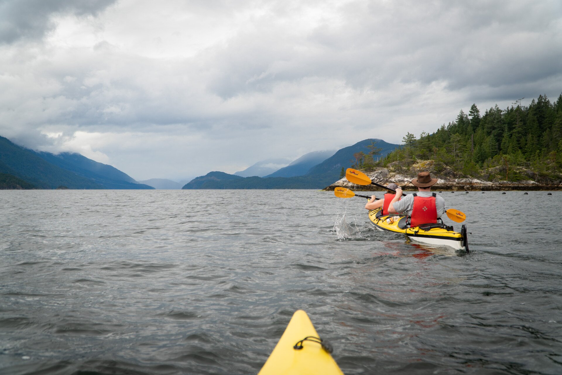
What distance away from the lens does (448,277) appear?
680 cm

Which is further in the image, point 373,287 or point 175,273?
point 175,273

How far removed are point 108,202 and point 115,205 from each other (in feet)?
38.2

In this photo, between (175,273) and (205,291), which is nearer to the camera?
(205,291)

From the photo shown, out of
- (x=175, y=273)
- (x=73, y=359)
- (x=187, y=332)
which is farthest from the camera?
(x=175, y=273)

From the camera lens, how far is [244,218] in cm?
2122

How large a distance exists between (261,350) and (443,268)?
5602mm

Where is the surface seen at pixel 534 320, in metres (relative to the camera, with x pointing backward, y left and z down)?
(-4.55, -3.70, 1.94)

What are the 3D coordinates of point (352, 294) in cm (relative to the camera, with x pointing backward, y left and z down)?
(-585, -135, 200)

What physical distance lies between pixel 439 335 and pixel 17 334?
576 cm

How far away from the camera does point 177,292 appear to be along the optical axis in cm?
609

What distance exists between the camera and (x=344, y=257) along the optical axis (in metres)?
9.07

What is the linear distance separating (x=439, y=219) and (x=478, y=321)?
23.0 feet

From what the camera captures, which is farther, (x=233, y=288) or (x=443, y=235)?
(x=443, y=235)

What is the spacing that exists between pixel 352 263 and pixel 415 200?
3.67 m

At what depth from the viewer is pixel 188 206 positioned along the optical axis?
34.8m

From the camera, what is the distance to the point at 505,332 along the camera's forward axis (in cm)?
420

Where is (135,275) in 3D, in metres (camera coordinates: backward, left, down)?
(-7.30, 3.40, 2.05)

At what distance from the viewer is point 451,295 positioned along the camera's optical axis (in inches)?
223

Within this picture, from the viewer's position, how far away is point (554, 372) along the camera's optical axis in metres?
3.28

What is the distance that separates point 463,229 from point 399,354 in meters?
6.81

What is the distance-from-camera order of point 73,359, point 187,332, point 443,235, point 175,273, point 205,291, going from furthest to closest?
point 443,235 → point 175,273 → point 205,291 → point 187,332 → point 73,359

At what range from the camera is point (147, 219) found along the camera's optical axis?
2005 cm
